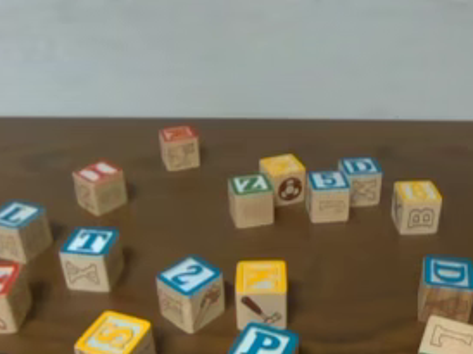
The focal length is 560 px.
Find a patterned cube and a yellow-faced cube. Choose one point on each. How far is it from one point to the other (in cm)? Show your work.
Patterned cube: at (189, 284), depth ≈ 33.3 cm
Yellow-faced cube: at (415, 204), depth ≈ 42.5 cm
Difference across the image ≈ 16.0 cm
Depth difference = 42.5 − 33.3 = 9.2 cm
Distance = √(difference across the image² + depth difference²) = √(16.0² + 9.2²) = 18.5 cm
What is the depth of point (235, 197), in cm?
42.5
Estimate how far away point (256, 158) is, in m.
0.546
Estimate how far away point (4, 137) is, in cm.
57.1
